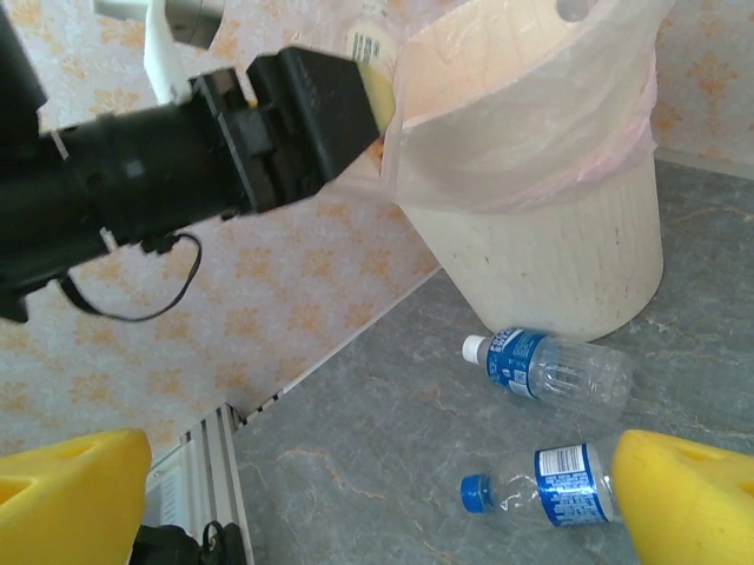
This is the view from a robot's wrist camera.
1. If both sat the same distance from one lamp, which of the bottle at (580, 377) or the blue cap at (475, 487) would cast the larger shadow?
the bottle
2. Should the robot plan a narrower path for the bottle at (580, 377) than for the blue cap at (475, 487)?
no
3. Suppose two grippers wait at opposite side edges of the image. Which one, left or right, has the longer reach to the lined cream bin at (569, 267)?
left
4. Which direction, right or left, would you tug the lined cream bin at (569, 267) to get it nearer the middle of the image?
left
